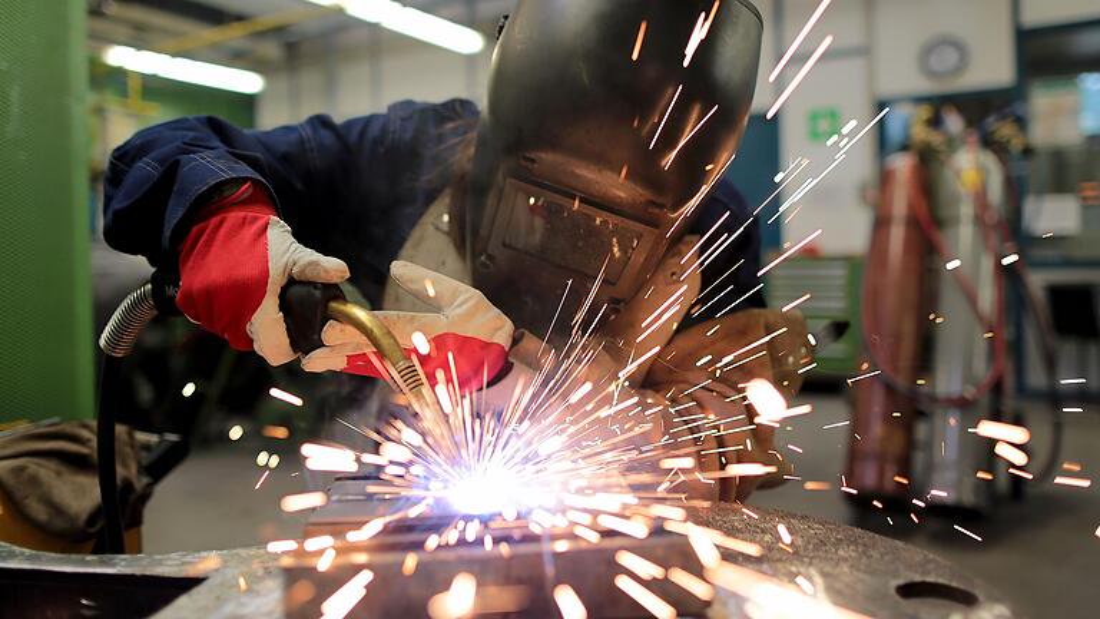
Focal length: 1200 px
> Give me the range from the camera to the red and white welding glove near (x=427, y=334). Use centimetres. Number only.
101.0
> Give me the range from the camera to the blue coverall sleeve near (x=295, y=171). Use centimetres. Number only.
129.6
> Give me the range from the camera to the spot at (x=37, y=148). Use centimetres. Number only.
127.5
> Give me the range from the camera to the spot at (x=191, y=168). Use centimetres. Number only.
109.7
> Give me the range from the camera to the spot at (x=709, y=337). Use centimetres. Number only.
124.5
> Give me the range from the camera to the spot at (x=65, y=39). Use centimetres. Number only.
129.8
